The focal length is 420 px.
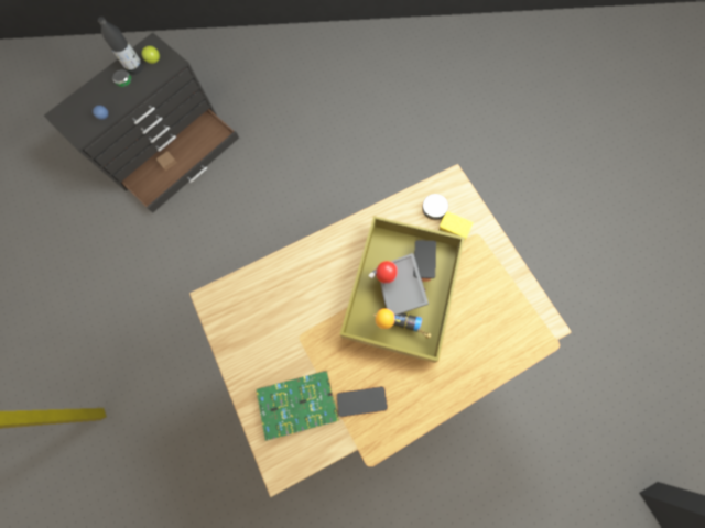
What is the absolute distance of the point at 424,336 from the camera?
132.8 cm

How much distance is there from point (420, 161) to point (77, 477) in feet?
8.176

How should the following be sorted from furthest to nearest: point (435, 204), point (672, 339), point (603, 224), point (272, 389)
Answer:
1. point (603, 224)
2. point (672, 339)
3. point (435, 204)
4. point (272, 389)

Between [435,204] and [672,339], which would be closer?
[435,204]

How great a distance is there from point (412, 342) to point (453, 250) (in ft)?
1.109

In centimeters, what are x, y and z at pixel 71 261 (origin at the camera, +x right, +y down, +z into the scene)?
(-163.0, -1.6, 245.7)

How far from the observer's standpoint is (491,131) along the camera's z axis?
261.6cm

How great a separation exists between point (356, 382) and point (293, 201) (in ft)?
4.826

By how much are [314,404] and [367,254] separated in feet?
1.647

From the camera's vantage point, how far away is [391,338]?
1330 mm

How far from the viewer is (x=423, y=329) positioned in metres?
1.334

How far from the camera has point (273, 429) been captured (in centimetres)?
125.1

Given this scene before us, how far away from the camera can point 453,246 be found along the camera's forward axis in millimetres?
1414

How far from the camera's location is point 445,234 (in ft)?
4.432

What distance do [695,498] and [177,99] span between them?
311.4 centimetres

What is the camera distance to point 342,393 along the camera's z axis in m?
1.280

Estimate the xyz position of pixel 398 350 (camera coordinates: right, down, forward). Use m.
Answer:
(0.135, 0.255, 1.249)

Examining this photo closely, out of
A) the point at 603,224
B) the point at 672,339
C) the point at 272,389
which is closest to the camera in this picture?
the point at 272,389

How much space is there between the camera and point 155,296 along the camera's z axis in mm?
2374

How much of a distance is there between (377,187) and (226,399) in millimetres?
1447

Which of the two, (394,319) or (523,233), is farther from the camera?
(523,233)

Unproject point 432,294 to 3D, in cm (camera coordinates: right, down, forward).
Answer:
(25.7, 9.8, 136.7)
